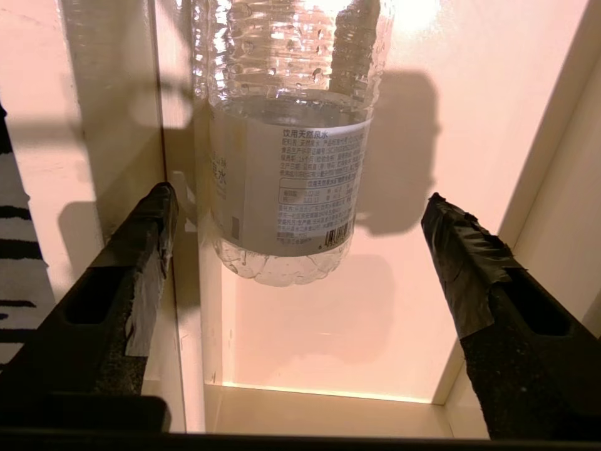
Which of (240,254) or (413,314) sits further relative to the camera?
(413,314)

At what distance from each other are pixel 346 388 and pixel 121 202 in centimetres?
25.8

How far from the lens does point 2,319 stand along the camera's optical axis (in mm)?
640

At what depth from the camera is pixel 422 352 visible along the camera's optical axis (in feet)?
0.992

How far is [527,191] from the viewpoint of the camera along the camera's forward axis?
9.39 inches

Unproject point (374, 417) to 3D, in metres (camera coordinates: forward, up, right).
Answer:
(0.314, -0.148, 0.056)

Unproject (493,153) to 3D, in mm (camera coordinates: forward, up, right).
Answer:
(225, 38, 103)

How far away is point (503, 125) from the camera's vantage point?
0.713 feet

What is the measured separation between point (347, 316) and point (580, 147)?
16.2 centimetres

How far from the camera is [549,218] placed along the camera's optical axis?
0.230 meters

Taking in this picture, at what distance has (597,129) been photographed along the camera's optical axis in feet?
0.656

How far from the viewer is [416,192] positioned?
0.769ft

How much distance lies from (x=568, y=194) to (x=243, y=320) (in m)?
0.203

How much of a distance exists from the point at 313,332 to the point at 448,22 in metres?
0.203

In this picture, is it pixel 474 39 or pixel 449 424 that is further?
pixel 449 424

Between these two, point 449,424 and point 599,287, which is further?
point 449,424

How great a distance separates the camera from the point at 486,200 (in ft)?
0.788
